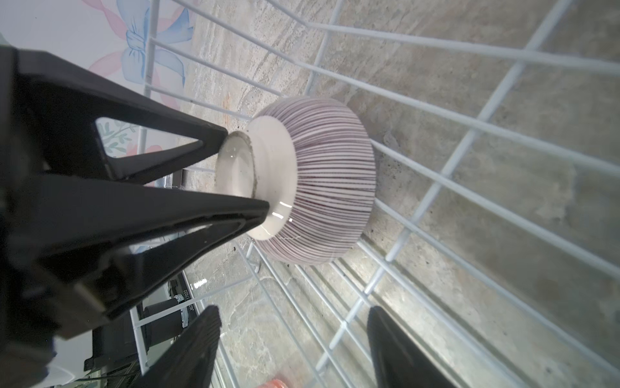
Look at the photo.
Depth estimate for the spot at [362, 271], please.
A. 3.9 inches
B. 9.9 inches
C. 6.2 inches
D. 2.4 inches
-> C
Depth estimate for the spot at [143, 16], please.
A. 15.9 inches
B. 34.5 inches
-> A
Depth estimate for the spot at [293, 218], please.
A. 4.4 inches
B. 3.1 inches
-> A
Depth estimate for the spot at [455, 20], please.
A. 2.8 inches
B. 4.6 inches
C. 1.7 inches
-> B
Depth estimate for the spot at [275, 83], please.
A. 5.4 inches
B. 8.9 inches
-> B
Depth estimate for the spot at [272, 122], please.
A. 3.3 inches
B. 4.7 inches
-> B
